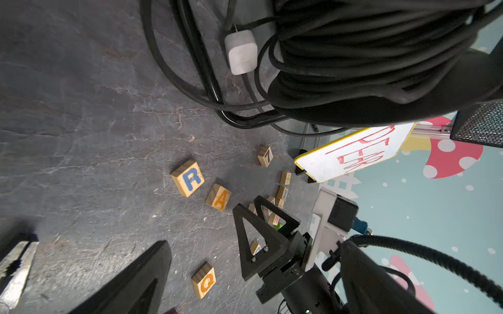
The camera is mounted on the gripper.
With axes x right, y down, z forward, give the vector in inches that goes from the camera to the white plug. (-0.5, -4.6, 8.2)
